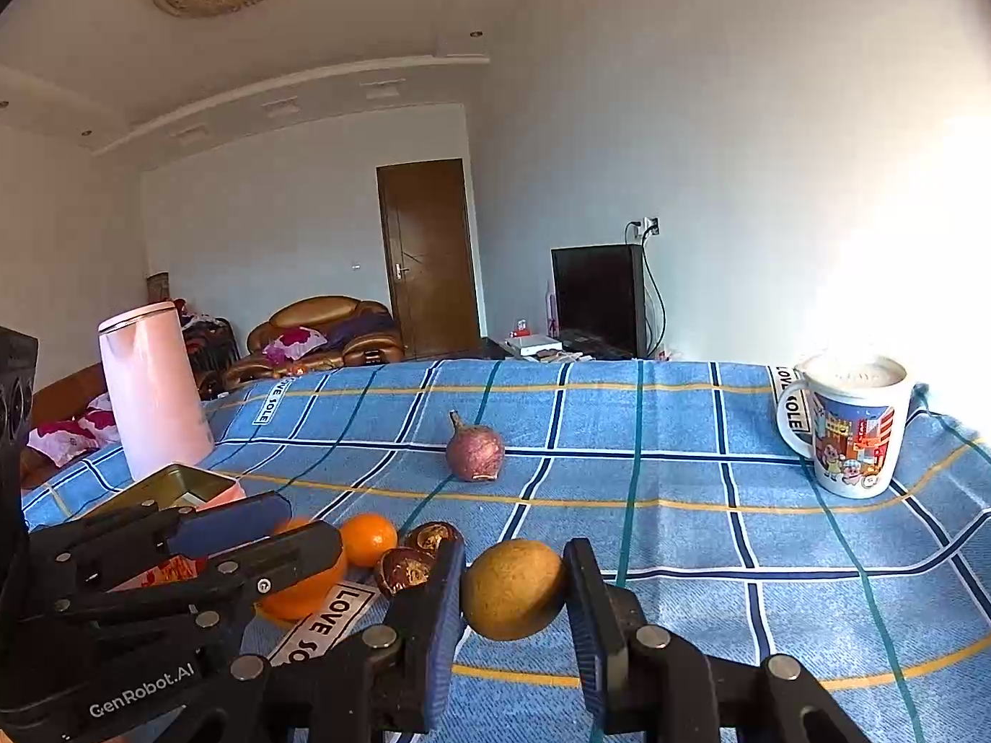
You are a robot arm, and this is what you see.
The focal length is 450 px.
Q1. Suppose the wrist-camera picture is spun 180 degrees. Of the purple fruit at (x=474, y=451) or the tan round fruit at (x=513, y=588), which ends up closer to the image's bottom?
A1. the purple fruit

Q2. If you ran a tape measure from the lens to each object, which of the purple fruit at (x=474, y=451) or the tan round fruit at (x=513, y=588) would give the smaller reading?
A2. the tan round fruit

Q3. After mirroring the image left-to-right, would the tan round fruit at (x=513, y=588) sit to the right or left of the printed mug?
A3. right

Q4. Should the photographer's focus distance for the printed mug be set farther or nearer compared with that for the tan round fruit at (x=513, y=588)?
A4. farther

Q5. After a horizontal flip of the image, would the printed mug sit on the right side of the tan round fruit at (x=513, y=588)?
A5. no

